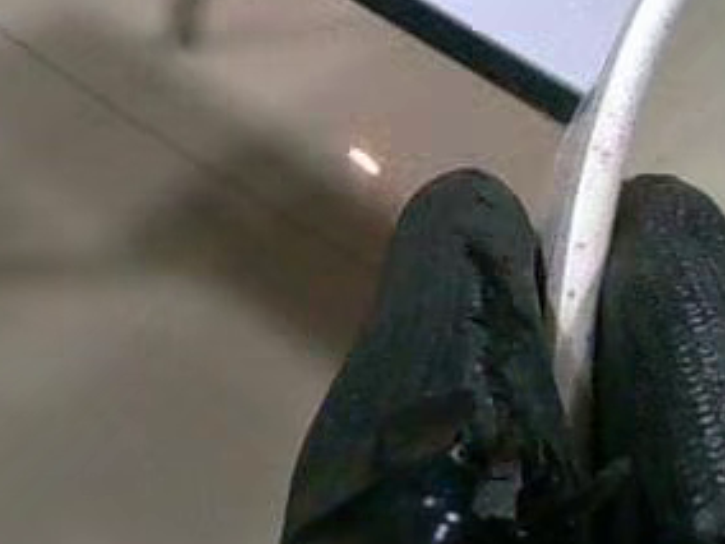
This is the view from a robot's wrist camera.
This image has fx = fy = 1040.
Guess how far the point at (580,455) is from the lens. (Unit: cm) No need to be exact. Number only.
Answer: 7
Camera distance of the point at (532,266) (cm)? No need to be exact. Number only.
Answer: 8
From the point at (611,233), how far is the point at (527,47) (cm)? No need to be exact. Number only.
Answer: 28
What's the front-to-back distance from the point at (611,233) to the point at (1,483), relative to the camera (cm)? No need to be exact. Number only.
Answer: 87
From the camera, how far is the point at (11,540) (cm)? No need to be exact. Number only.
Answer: 93
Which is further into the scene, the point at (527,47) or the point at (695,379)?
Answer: point at (527,47)
